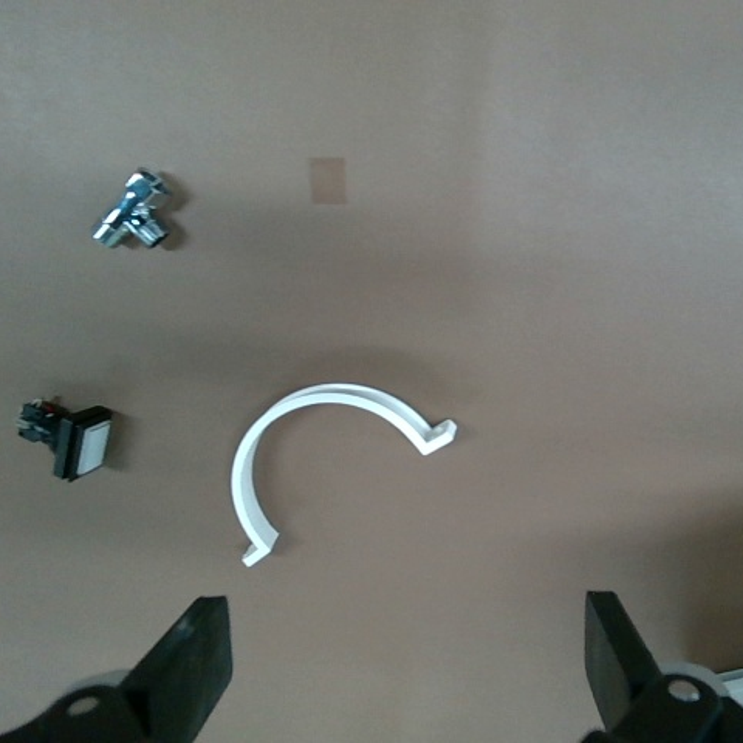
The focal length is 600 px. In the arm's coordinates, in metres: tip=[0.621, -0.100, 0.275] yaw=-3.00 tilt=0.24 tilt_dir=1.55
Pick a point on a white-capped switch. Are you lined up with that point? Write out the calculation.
White-capped switch: pixel (71, 438)
Where the gripper would land: (448, 339)
Error right in the picture ≈ -0.269 m
Error up in the picture ≈ -0.062 m
Picture right, in the arm's axes = (cos(yaw), sin(yaw)) = (cos(-3.00), sin(-3.00)) = (-0.990, -0.141)
Picture up, in the arm's axes = (-sin(yaw), cos(yaw)) = (0.141, -0.990)
Move = error right · picture right + error up · picture up = -0.269 · (-0.990, -0.141) + (-0.062) · (0.141, -0.990) = (0.258, 0.099) m
Target = tip + move = (0.621, -0.100) + (0.258, 0.099) = (0.879, -0.001) m
Distance to move = √(0.258² + 0.099²) = 0.276 m
Lined up (within 0.02 m)? 0.276 ≥ 0.02, so no
